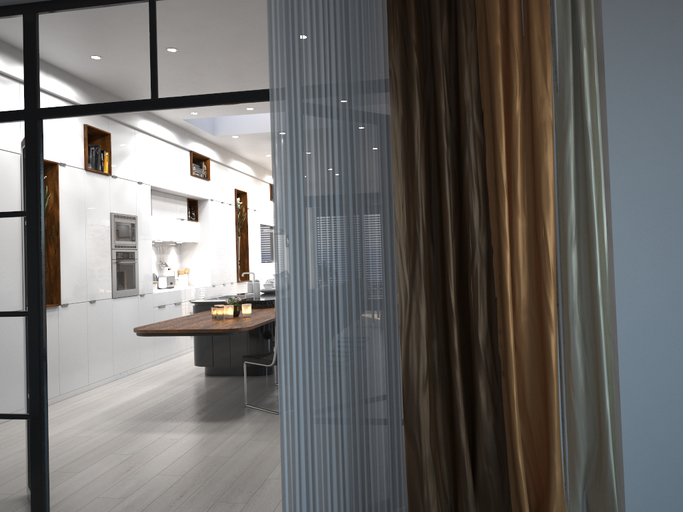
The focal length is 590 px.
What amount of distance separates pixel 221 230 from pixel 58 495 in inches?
280

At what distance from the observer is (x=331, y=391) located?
2.47 metres

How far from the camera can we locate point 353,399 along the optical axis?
2.48m

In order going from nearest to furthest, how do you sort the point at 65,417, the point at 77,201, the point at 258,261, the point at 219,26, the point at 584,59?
the point at 584,59 < the point at 219,26 < the point at 65,417 < the point at 77,201 < the point at 258,261

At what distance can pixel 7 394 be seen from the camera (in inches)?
119

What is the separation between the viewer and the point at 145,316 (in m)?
7.61

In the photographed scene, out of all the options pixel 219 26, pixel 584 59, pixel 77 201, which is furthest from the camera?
pixel 77 201

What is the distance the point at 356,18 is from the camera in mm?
2502

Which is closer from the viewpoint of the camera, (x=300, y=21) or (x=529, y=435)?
(x=529, y=435)

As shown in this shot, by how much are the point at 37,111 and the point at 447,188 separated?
2155 mm

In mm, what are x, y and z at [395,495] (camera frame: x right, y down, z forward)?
(221, 1050, 2432)

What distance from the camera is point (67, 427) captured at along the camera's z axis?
4.91 meters

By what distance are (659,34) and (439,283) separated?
1310 mm

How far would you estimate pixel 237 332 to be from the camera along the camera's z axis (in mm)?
4879

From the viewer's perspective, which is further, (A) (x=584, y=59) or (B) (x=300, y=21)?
(B) (x=300, y=21)

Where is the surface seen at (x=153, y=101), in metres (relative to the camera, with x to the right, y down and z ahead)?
(-0.93, -0.69, 2.92)

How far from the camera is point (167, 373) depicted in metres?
7.24

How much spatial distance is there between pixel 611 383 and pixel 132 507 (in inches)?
101

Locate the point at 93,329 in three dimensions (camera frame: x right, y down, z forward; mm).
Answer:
(-2723, 978, 6481)

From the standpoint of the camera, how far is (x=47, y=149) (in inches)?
230

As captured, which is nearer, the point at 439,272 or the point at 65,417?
the point at 439,272

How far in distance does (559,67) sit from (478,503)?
5.67 ft

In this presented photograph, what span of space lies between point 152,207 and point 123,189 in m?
1.14
